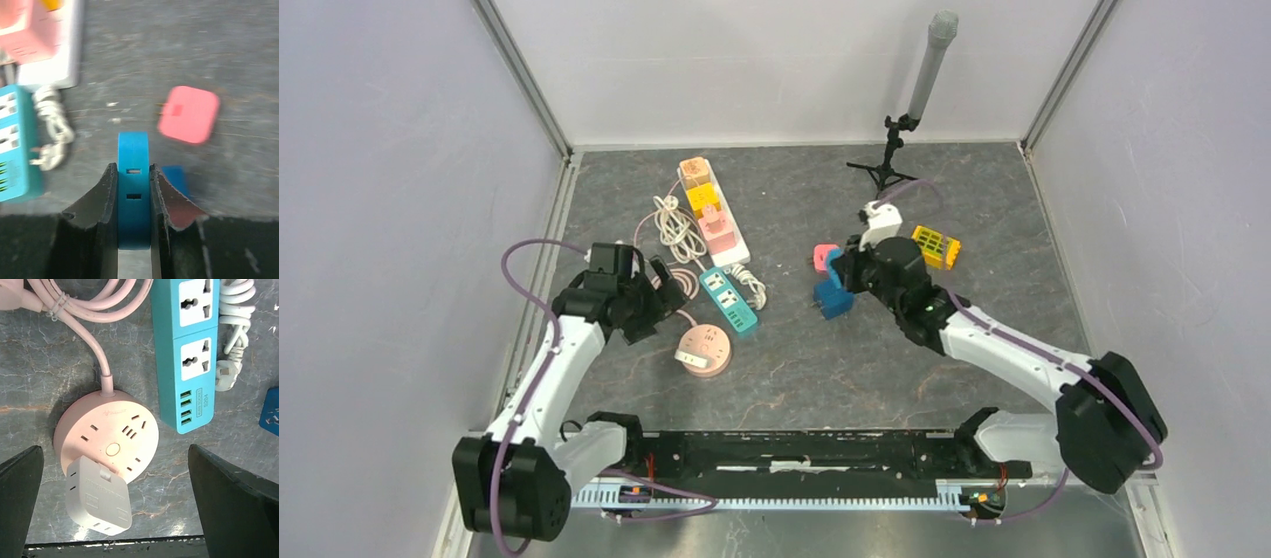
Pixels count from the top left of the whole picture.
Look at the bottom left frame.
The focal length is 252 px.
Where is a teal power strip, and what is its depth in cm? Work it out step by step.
Position in the image: (193, 349)
Edge pixels: (155, 356), (215, 356)
Apparent size = 215 - 155 = 60 px
Physical size: about 5.6 cm
Distance = focal length * physical size / apparent size = 252 * 5.6 / 60 = 23.5 cm
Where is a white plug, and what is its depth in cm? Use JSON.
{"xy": [97, 497], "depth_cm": 20.1}
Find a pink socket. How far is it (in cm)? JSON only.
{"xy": [109, 427], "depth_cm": 22.5}
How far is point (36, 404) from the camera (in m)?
0.218
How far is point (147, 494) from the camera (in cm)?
33.3
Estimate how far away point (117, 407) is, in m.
0.219
